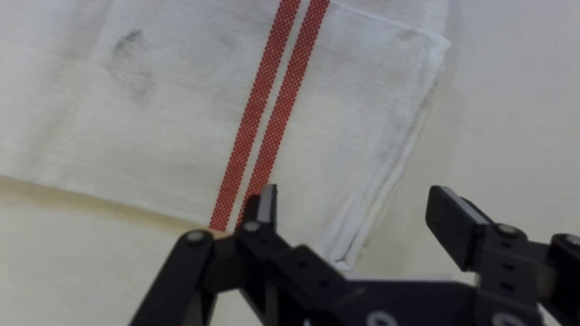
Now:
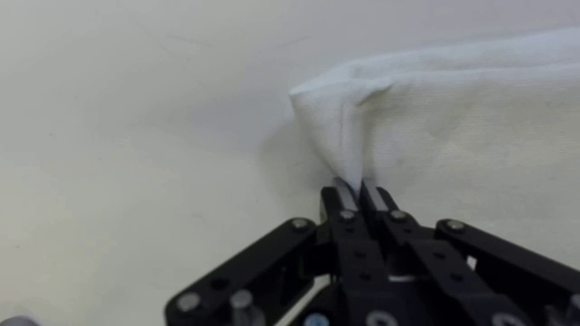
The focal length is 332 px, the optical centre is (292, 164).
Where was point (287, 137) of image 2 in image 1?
out of view
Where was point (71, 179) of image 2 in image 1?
out of view
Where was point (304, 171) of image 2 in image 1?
out of view
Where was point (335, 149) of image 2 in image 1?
out of view
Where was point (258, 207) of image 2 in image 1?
out of view
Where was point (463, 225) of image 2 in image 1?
on the gripper
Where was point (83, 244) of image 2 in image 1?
out of view
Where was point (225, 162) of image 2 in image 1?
out of view
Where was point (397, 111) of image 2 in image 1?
out of view
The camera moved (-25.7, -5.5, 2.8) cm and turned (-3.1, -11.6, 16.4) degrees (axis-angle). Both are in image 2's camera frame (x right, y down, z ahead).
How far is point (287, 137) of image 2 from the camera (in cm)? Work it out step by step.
Match in image 1: out of view, so can't triangulate
Estimated depth ≈ 16.6 cm
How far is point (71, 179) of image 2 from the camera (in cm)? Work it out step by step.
Match in image 1: out of view, so can't triangulate
Estimated depth ≈ 18.0 cm
